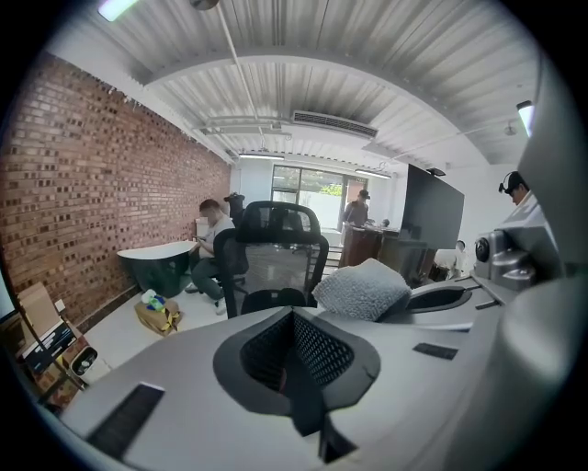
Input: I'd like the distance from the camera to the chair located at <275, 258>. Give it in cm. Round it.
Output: around 57cm
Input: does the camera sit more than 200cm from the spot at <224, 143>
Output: yes
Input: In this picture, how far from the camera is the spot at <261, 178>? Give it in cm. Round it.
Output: around 419cm
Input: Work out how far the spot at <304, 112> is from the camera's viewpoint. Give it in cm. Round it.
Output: around 166cm
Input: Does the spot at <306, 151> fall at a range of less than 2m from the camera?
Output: no
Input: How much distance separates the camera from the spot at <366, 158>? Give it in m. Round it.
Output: around 3.32m
